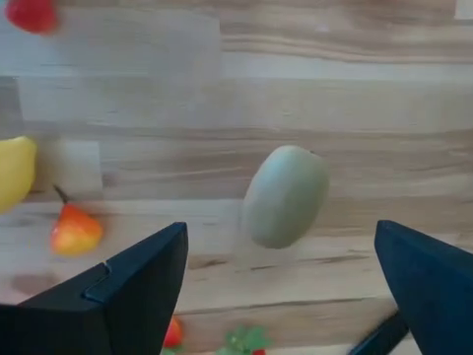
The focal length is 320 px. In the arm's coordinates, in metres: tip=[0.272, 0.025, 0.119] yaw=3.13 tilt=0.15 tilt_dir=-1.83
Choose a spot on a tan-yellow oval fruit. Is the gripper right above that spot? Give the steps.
Tan-yellow oval fruit: at (287, 191)
Going straight down, the gripper lands at: (268, 174)
Error right in the image: about 0.011 m
Error up in the image: about -0.010 m
Image right, in the arm's axes = (cos(yaw), sin(yaw)) = (cos(3.13), sin(3.13)) = (-1.000, 0.012)
Image up, in the arm's axes = (-sin(yaw), cos(yaw)) = (-0.012, -1.000)
Move = error right * image right + error up * image up = 0.011 * (-1.000, 0.012) + (-0.010) * (-0.012, -1.000) = (-0.011, 0.010) m
Goal = tip + move = (0.272, 0.025) + (-0.011, 0.010) = (0.261, 0.035) m
Length of the move = sqrt((-0.011)^2 + 0.010^2) = 0.015 m
Lined up (within 0.02 m)? 0.015 < 0.02, so yes
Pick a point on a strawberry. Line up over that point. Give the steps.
Strawberry: at (173, 339)
Going straight down, the gripper lands at: (268, 174)
Error right in the image: about -0.071 m
Error up in the image: about -0.135 m
Image right, in the arm's axes = (cos(yaw), sin(yaw)) = (cos(3.13), sin(3.13)) = (-1.000, 0.012)
Image up, in the arm's axes = (-sin(yaw), cos(yaw)) = (-0.012, -1.000)
Move = error right * image right + error up * image up = -0.071 * (-1.000, 0.012) + (-0.135) * (-0.012, -1.000) = (0.073, 0.134) m
Goal = tip + move = (0.272, 0.025) + (0.073, 0.134) = (0.345, 0.159) m
Length of the move = sqrt(0.073^2 + 0.134^2) = 0.153 m
Lined up before moving (within 0.02 m)? 0.153 >= 0.02, so no
